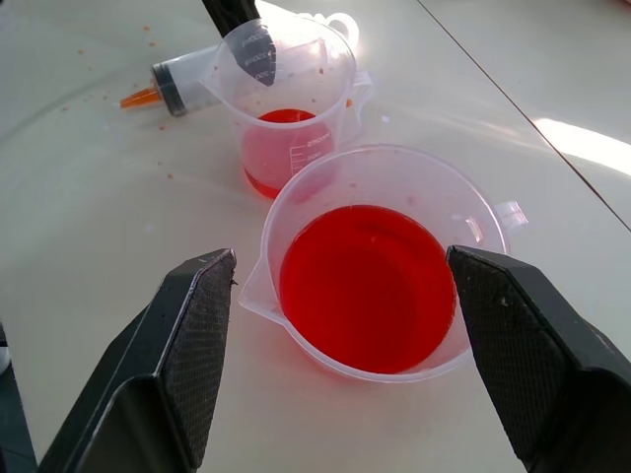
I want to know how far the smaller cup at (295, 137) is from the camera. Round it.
I'd say 21 cm.

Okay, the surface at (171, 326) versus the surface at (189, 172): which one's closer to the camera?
The surface at (171, 326) is in front.

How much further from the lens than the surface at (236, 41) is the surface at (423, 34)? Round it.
Roughly 12 cm farther from the camera.

